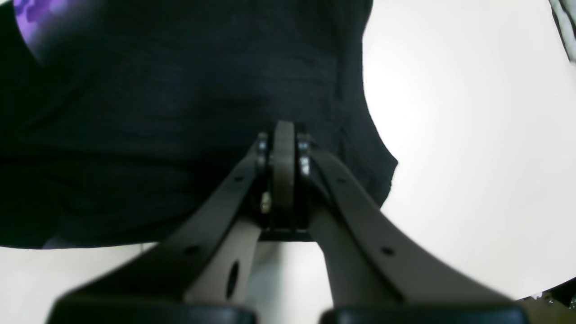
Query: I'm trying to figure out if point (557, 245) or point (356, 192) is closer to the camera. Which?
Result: point (356, 192)
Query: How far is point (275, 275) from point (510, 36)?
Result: approx. 299 mm
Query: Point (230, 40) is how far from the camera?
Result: approx. 187 mm
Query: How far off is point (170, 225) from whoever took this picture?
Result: approx. 178 mm
